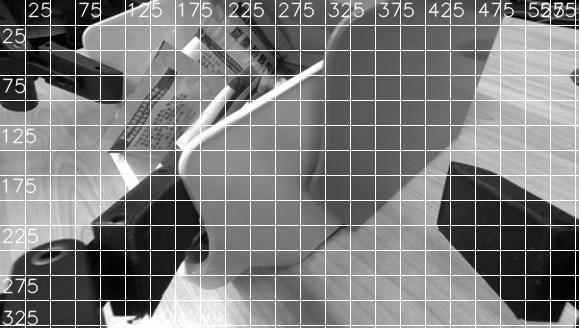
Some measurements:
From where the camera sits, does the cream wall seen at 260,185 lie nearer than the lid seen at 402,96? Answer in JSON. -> {"estimate": true}
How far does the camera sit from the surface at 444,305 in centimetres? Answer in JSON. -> {"estimate_cm": 14.6}
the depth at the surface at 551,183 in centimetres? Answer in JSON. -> {"estimate_cm": 18.5}
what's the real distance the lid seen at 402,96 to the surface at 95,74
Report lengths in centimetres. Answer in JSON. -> {"estimate_cm": 16.0}
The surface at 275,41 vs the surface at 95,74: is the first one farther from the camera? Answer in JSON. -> {"estimate": true}
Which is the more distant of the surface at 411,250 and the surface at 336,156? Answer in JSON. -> {"estimate": "surface at 411,250"}
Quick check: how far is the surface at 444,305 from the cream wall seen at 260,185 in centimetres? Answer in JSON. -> {"estimate_cm": 11.9}
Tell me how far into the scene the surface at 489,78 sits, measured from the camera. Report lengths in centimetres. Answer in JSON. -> {"estimate_cm": 26.8}
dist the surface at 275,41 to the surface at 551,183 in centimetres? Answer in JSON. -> {"estimate_cm": 19.5}
